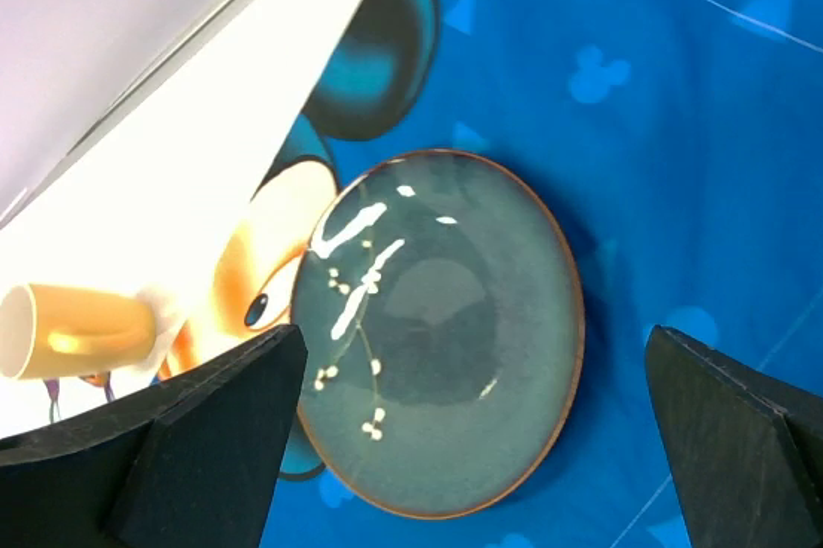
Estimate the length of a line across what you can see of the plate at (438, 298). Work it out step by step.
Physical span ≈ 20.9 cm
Opposite edges: (437, 151), (437, 517)
Span in pixels = 517 − 151 = 366 px
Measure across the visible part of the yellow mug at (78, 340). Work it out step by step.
Physical span ≈ 7.1 cm
Opposite edges: (78, 289), (78, 374)
Span in pixels = 374 − 289 = 85 px
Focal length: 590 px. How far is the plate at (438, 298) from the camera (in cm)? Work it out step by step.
Depth = focal length × physical span / span in pixels = 590 × 20.9 / 366 = 33.7 cm
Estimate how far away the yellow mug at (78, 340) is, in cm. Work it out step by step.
Depth = focal length × physical span / span in pixels = 590 × 7.1 / 85 = 49.3 cm
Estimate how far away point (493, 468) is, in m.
0.313
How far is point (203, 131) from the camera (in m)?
0.533
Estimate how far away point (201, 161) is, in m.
0.527
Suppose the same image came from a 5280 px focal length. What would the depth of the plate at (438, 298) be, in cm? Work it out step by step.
Depth = focal length × physical span / span in pixels = 5280 × 20.9 / 366 = 301.5 cm
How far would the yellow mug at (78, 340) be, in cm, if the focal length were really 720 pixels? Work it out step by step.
Depth = focal length × physical span / span in pixels = 720 × 7.1 / 85 = 60.1 cm
